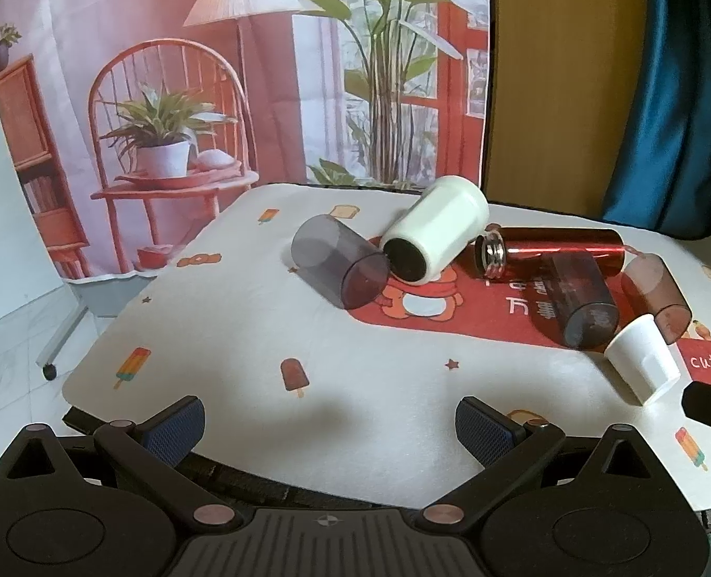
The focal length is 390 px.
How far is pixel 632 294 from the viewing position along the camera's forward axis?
0.381 m

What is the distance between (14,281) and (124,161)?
0.979m

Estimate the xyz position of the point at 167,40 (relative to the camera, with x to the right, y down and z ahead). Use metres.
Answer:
(-0.381, -0.530, 0.628)

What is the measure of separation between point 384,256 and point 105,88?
79.1 cm

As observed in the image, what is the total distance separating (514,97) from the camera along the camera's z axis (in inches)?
26.29

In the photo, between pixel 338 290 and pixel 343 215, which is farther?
pixel 343 215

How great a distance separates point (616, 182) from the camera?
0.553 m

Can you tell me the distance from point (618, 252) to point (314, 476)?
435 mm

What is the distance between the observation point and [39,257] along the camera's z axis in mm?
1210

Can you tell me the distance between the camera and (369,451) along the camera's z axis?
0.902 ft

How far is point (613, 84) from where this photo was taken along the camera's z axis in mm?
491

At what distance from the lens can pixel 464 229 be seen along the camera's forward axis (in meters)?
0.433

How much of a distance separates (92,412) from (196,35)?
2.391ft

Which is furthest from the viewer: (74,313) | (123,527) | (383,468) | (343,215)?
(74,313)

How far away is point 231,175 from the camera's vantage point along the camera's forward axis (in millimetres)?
833

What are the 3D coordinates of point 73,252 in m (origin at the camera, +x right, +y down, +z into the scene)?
(-0.830, -0.119, 0.934)

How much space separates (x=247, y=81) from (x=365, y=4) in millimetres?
288

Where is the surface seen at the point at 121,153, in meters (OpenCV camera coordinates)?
(-0.558, -0.337, 0.781)

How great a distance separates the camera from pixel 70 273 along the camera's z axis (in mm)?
976

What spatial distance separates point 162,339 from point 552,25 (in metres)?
0.793

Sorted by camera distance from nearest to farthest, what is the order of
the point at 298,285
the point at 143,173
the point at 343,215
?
the point at 298,285
the point at 343,215
the point at 143,173

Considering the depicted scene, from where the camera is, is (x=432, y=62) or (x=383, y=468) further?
(x=432, y=62)

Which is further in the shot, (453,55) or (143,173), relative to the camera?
(143,173)
